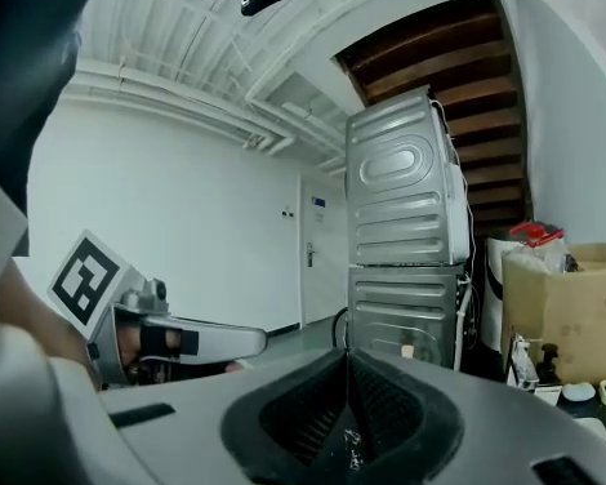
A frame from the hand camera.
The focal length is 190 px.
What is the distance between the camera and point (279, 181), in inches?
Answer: Estimated at 97 in.
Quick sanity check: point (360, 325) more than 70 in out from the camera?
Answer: no
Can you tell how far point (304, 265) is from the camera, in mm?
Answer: Its depth is about 2600 mm.
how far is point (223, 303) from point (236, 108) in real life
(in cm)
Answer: I'd say 187 cm.
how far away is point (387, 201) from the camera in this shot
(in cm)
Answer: 78 cm.
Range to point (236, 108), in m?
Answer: 1.66 m or so.
